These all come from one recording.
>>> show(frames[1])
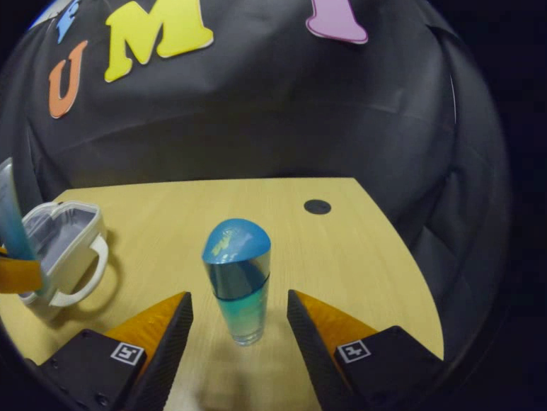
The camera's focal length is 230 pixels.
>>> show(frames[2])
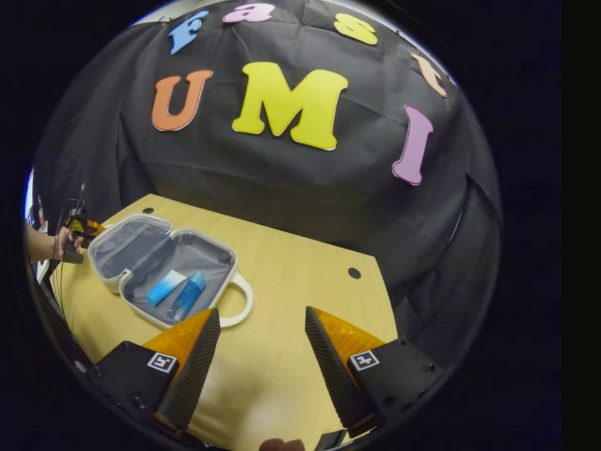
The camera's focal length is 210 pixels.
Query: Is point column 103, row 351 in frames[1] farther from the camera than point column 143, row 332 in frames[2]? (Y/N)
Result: N
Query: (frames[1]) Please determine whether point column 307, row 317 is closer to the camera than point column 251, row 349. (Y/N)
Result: Y
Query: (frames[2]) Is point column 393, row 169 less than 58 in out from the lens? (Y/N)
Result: Y
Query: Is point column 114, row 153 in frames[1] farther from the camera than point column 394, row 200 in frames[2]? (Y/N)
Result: N
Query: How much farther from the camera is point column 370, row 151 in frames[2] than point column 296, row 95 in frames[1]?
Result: 4.7 in
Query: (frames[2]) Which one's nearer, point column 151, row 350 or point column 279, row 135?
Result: point column 151, row 350
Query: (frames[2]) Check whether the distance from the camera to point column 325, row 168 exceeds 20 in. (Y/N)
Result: Y
